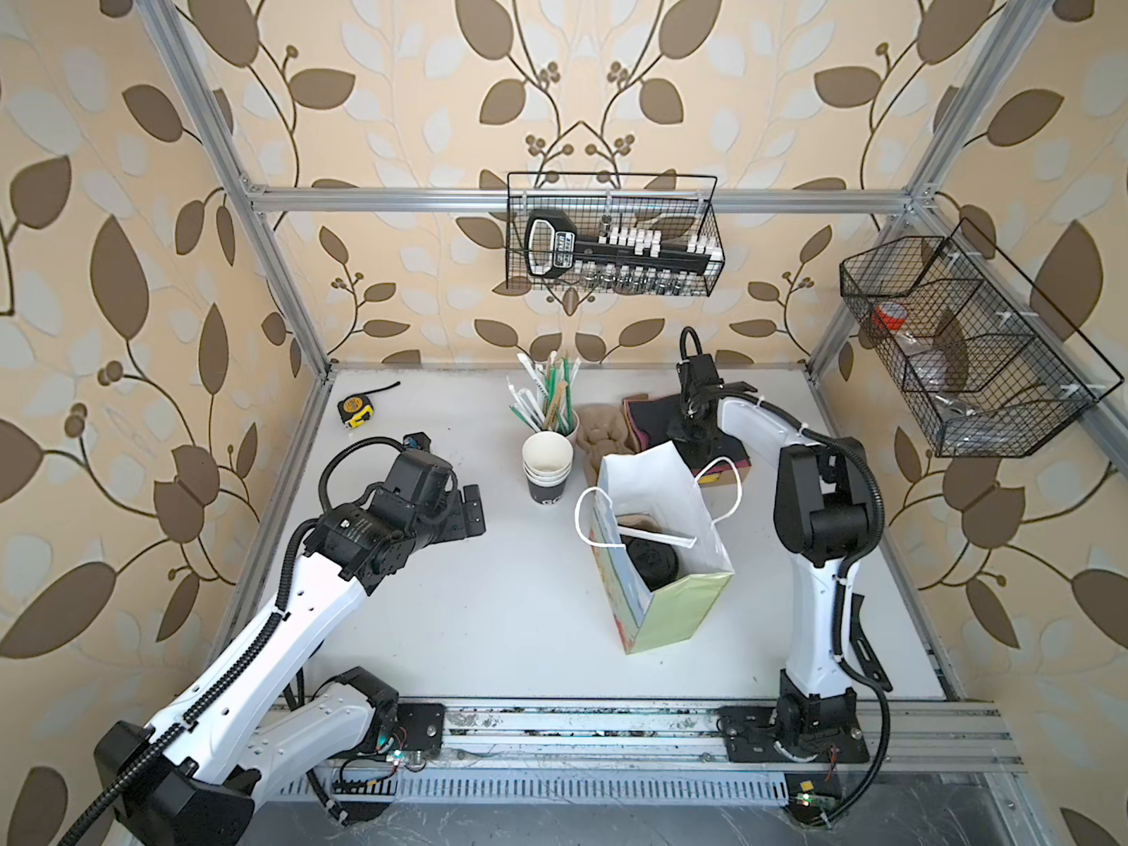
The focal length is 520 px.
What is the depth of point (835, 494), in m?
0.61
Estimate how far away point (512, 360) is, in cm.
89.8
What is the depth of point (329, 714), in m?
0.59
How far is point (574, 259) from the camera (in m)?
0.87
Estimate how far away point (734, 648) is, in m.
0.84
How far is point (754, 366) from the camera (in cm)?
124.9
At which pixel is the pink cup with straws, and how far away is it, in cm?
(552, 408), 93.4 cm
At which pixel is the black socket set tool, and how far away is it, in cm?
(553, 248), 85.8 cm
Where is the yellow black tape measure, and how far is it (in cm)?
(353, 410), 111.0 cm
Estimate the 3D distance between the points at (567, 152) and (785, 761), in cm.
99.2
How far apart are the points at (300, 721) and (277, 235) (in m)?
0.86
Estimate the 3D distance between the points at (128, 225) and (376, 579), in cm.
59.4
